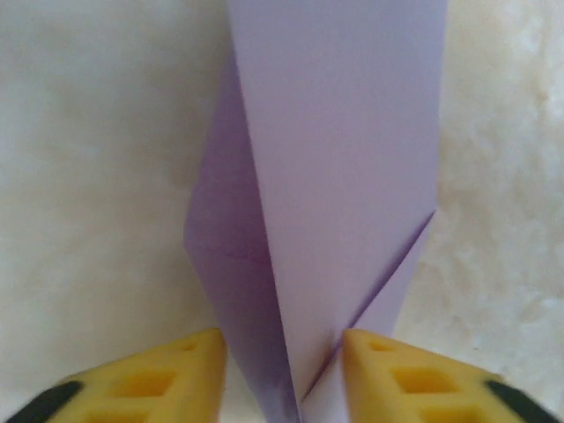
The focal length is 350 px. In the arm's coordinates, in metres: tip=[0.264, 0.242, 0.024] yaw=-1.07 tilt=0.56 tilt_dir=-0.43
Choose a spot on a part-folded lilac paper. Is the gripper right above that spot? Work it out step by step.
Part-folded lilac paper: pixel (312, 203)
Where the gripper would land: (261, 324)
Gap right in the image ≈ 0.018 m
Gap up in the image ≈ 0.037 m
Image right, in the arm's axes = (cos(yaw), sin(yaw)) = (cos(-1.07), sin(-1.07)) = (0.480, -0.877)
Image up, in the arm's axes = (-sin(yaw), cos(yaw)) = (0.877, 0.480)
Move = gap right * image right + gap up * image up = 0.018 * (0.480, -0.877) + 0.037 * (0.877, 0.480) = (0.041, 0.002) m
New position = tip + move = (0.264, 0.242) + (0.041, 0.002) = (0.305, 0.244) m
Length of the move = sqrt(0.041^2 + 0.002^2) = 0.041 m
Lined up (within 0.02 m)? 0.041 >= 0.02, so no
